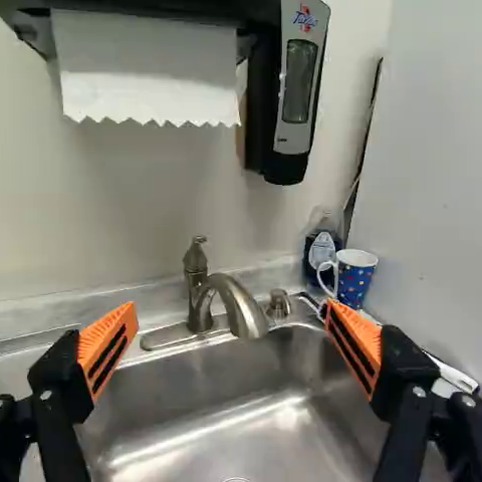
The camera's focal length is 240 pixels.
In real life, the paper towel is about 7.9 inches long.
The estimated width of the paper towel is 4.4 inches.
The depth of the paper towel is 10.8 inches.
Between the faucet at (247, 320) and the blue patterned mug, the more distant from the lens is the blue patterned mug.
